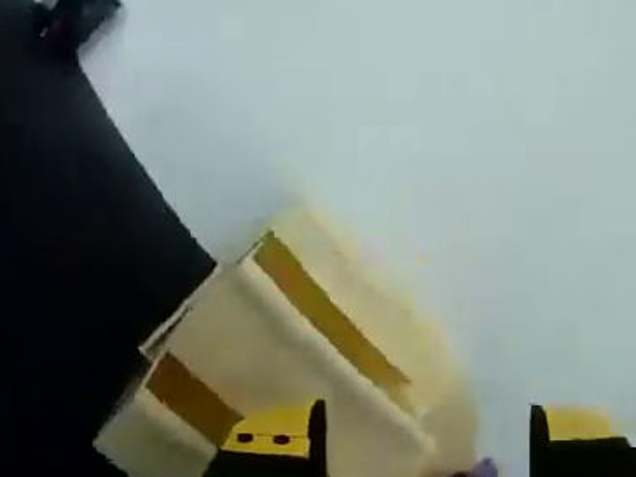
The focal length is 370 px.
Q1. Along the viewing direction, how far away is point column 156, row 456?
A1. Approximately 12.8 cm

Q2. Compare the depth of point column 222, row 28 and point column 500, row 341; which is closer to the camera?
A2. Point column 222, row 28

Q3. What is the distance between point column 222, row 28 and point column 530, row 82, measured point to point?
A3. Approximately 41.5 cm

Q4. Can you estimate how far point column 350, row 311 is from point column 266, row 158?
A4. Approximately 26.6 cm

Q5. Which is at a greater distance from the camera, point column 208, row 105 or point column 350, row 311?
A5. Point column 208, row 105

